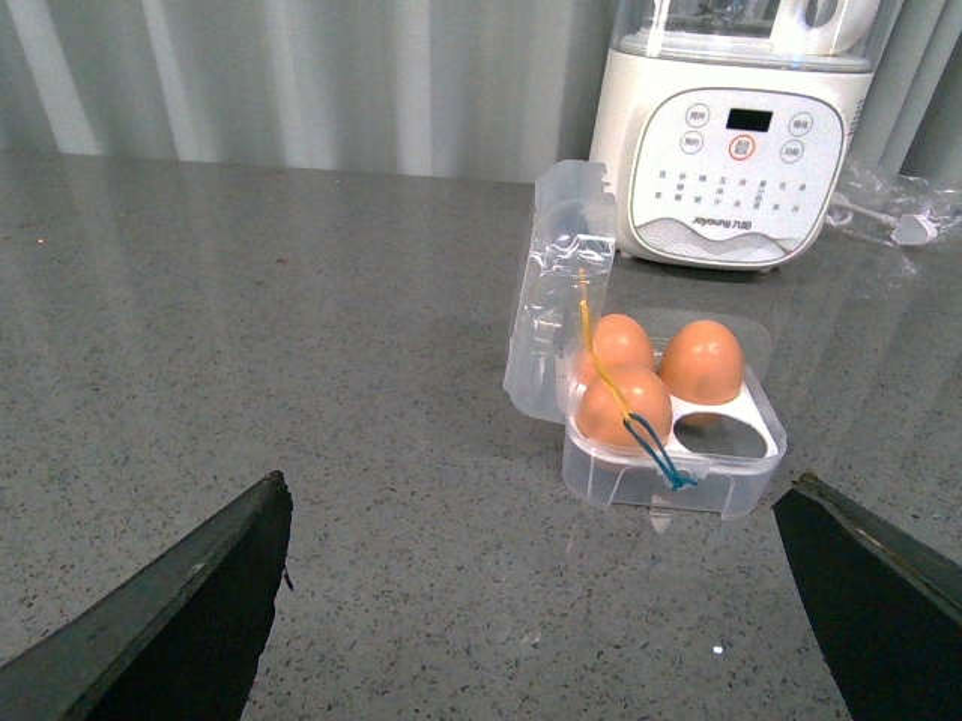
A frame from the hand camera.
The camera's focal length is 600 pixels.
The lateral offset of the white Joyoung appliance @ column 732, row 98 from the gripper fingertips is 18.0 centimetres right.
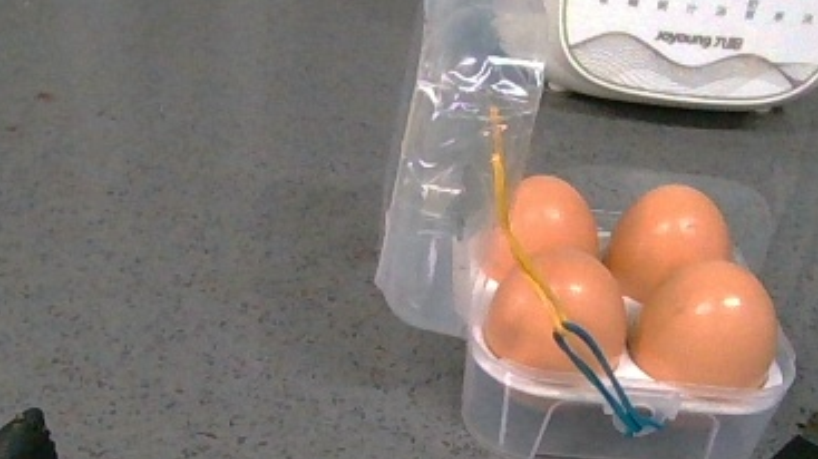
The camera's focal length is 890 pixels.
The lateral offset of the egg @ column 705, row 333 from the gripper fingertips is 10.2 centimetres right.
